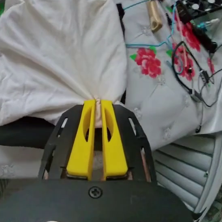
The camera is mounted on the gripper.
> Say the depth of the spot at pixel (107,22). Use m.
About 0.208 m
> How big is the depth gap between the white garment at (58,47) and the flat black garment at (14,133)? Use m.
About 0.034 m
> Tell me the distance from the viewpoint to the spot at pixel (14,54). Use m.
About 0.140 m
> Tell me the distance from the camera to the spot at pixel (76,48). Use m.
About 0.189 m
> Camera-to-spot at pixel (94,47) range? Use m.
About 0.205 m
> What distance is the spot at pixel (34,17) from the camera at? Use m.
About 0.136 m
